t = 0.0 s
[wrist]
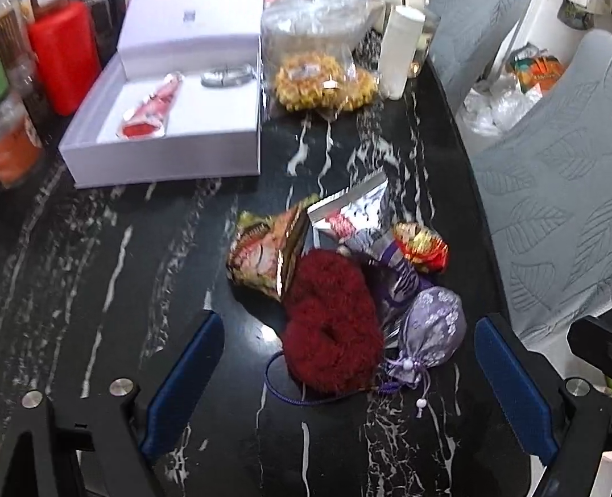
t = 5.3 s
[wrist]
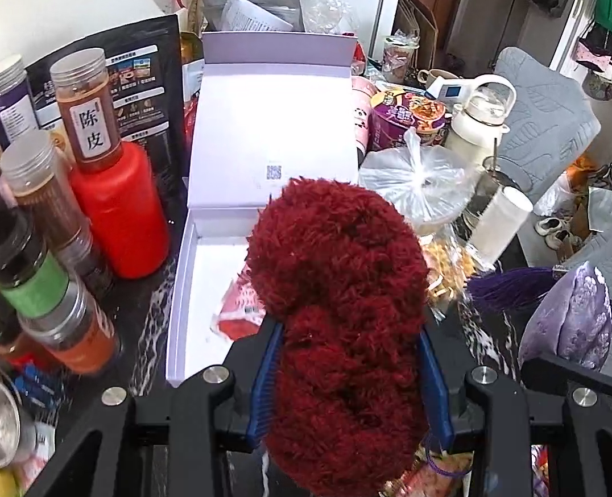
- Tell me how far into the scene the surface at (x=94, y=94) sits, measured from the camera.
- 25.9 centimeters
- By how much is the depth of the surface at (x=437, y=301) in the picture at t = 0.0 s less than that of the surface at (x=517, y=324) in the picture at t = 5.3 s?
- 17.1 centimeters
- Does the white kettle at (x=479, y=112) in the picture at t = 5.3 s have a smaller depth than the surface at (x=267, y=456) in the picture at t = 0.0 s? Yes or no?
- no
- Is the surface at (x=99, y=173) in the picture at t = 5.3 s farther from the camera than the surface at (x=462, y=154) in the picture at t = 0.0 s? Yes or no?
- no
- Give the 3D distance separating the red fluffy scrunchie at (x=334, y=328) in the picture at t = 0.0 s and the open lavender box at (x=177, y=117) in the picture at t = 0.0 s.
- 32.9 centimeters
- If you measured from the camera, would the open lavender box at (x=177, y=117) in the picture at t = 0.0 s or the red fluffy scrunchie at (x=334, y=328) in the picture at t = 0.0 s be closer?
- the red fluffy scrunchie
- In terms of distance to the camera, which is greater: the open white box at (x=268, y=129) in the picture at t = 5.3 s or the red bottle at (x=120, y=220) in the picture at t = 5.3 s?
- the open white box
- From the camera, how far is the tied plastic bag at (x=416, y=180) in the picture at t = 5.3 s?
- 42.2 centimeters
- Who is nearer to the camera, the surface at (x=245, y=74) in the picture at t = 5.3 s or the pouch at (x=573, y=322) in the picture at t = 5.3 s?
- the pouch at (x=573, y=322) in the picture at t = 5.3 s
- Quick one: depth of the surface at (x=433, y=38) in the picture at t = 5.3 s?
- 89.2 centimeters
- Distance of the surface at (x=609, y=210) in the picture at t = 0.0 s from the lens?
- 35.1 centimeters
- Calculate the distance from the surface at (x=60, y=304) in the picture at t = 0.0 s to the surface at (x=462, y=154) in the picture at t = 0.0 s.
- 48.1 centimeters
